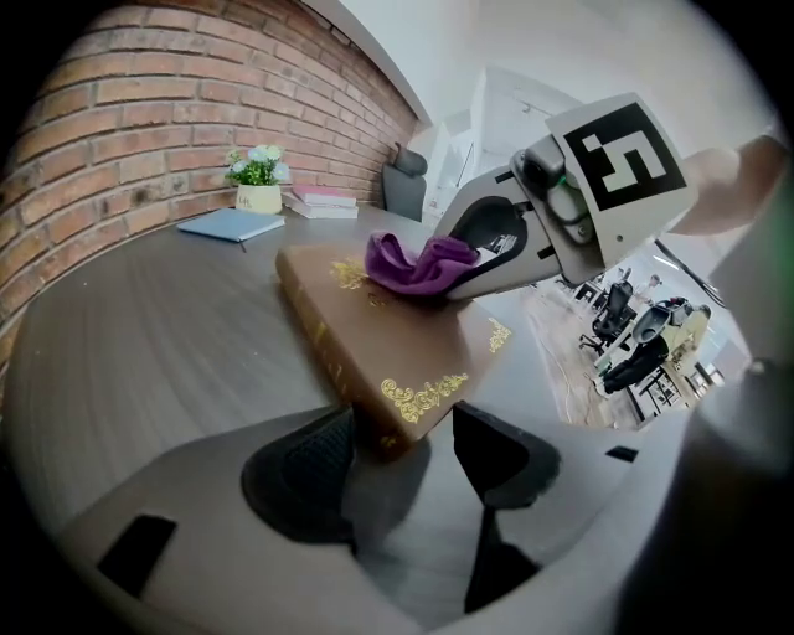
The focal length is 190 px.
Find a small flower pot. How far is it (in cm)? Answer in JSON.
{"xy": [263, 199], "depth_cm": 36.4}
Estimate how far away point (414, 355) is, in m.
0.125
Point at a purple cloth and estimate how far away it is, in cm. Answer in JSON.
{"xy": [428, 274], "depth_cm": 14.6}
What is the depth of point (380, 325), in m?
0.129
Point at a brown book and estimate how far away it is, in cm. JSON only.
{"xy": [398, 357], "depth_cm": 11.6}
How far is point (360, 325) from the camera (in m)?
0.124
